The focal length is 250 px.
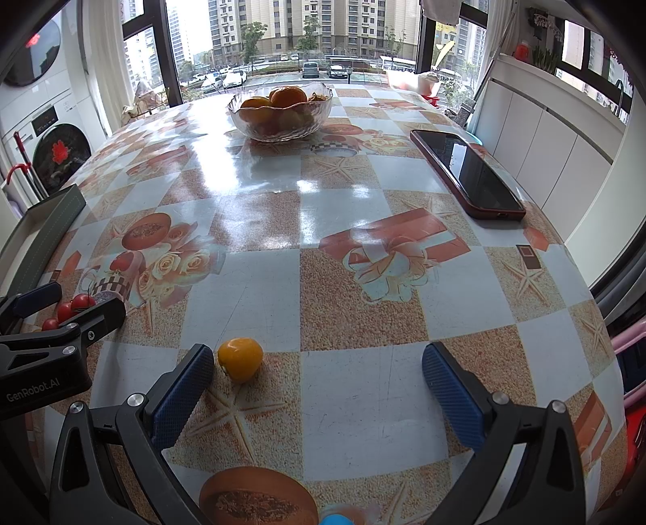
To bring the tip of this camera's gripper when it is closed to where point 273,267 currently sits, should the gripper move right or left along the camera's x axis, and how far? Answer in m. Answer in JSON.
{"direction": "left", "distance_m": 0.026}

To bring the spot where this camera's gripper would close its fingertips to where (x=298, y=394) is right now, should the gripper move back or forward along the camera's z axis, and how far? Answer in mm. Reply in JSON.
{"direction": "back", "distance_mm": 27}

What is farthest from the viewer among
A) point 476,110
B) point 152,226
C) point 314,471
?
point 476,110

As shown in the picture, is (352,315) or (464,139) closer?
(352,315)

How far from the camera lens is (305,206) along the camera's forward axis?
0.579 ft

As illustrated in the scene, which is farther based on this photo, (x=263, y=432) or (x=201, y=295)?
(x=201, y=295)

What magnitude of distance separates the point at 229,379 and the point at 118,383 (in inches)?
2.93

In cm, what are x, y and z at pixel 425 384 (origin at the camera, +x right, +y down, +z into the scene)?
(5.2, 5.2, 10.3)

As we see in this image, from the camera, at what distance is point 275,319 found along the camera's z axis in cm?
12.5

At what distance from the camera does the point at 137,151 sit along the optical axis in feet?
0.950

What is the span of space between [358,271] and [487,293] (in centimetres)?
8.6

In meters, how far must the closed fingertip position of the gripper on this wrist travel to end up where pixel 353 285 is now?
0.037

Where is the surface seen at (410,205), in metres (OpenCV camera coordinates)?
(0.073, -0.055, 0.178)

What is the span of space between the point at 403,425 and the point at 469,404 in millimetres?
39

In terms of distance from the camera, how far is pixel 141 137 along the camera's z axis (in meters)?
0.339

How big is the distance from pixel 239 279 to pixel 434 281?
0.116 metres

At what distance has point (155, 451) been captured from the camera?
0.043 metres

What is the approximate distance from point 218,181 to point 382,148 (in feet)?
0.571

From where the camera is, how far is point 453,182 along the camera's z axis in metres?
0.187

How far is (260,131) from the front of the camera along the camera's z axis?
227 mm

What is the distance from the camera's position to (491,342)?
4.41 inches

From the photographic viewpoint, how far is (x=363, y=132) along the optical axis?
26.4cm

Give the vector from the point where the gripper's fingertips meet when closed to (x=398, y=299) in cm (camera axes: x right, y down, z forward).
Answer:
(4.4, -2.4, 0.2)

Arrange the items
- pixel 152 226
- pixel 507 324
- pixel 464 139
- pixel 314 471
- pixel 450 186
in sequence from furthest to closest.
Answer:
1. pixel 464 139
2. pixel 450 186
3. pixel 152 226
4. pixel 507 324
5. pixel 314 471

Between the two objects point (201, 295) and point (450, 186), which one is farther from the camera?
point (450, 186)

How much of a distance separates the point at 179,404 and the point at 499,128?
1.955 metres

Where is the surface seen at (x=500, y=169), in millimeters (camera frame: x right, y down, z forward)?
(231, -133, 227)
